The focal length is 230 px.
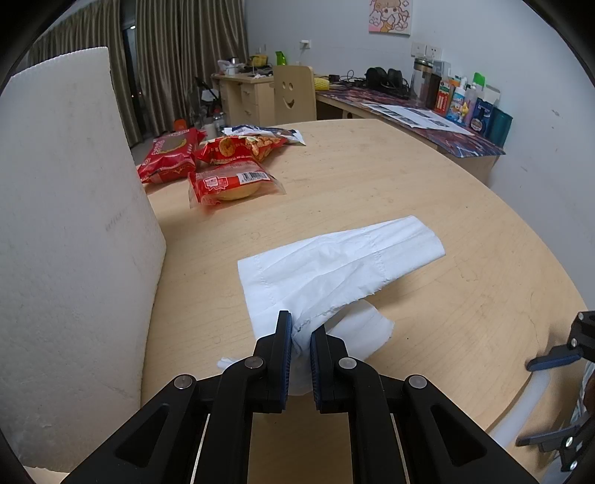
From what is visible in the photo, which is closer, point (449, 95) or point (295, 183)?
point (295, 183)

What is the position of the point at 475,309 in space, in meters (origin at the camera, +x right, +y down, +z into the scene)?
(0.133, 0.038, 0.132)

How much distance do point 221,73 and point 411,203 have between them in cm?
272.4

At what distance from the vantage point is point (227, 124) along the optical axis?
2.075 meters

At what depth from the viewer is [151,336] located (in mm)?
118

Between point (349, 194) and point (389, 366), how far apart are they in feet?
0.525

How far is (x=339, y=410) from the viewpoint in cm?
6.4

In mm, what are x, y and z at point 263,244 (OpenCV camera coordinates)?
(-26, -10, 168)

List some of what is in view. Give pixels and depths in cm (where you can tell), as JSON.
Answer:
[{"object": "tissue", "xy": [335, 261]}, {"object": "table", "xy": [372, 179], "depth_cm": 23.7}]

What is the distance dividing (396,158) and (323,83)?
1.920 feet

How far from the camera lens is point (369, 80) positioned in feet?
2.579

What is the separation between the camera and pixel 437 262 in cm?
16.1

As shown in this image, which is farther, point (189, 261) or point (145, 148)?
point (145, 148)

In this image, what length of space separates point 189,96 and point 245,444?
3.283 metres

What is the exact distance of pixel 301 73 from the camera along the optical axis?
1.876 ft

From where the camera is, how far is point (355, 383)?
0.065 m

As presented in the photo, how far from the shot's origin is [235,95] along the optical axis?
1.718 meters
